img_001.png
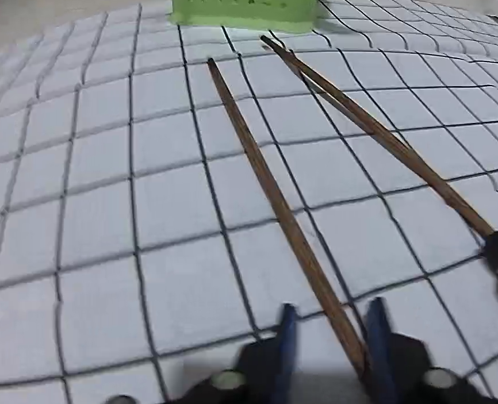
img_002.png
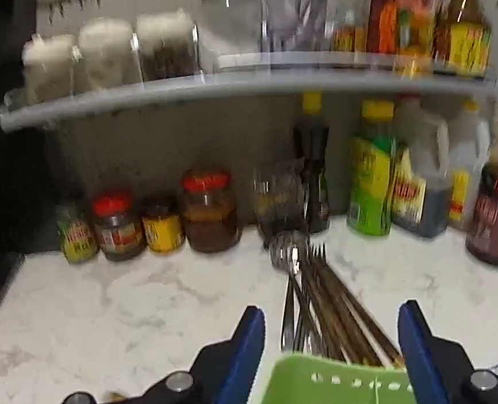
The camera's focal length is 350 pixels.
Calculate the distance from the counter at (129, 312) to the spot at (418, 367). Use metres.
0.470 metres
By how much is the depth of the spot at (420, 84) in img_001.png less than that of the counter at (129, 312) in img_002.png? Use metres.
0.237 metres
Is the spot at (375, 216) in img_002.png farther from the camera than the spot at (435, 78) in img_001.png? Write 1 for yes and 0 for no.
1
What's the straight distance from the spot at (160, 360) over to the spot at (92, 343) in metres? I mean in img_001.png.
0.030 metres
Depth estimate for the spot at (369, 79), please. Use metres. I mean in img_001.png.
0.240 metres
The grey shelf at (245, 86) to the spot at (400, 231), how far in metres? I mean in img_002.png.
0.401 metres
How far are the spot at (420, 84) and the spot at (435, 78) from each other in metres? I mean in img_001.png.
0.024 metres
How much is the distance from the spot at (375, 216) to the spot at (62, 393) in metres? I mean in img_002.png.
0.567 metres
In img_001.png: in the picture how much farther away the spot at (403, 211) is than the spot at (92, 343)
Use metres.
0.040 metres
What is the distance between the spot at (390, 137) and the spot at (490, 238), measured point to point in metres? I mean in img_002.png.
0.239 metres
